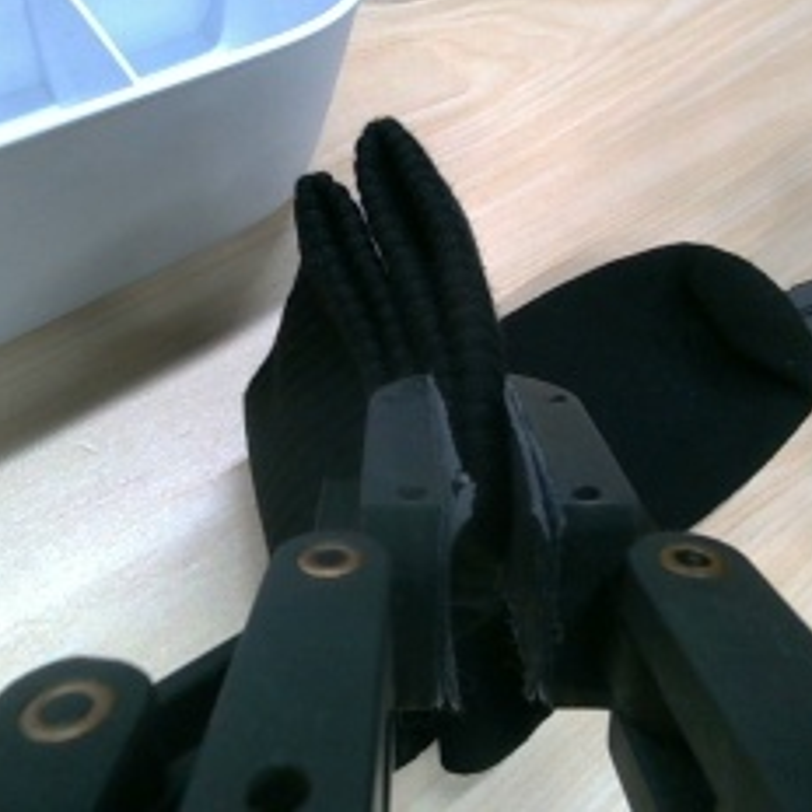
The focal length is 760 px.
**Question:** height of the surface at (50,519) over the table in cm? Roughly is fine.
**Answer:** 0

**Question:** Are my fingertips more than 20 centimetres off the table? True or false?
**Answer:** false

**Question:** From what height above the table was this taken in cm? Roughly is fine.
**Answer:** 19

